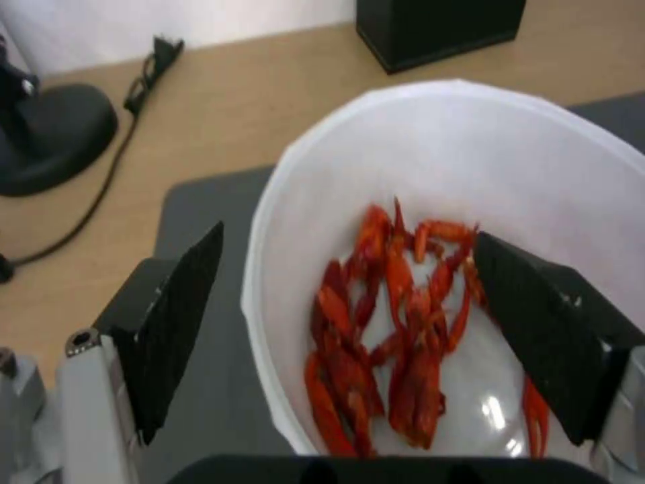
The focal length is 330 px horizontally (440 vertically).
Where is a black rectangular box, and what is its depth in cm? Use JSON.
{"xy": [408, 34], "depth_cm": 41.1}
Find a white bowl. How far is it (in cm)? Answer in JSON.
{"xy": [467, 152], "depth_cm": 25.0}
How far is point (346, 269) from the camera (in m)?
0.26
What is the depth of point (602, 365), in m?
0.07
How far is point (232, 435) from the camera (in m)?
0.23
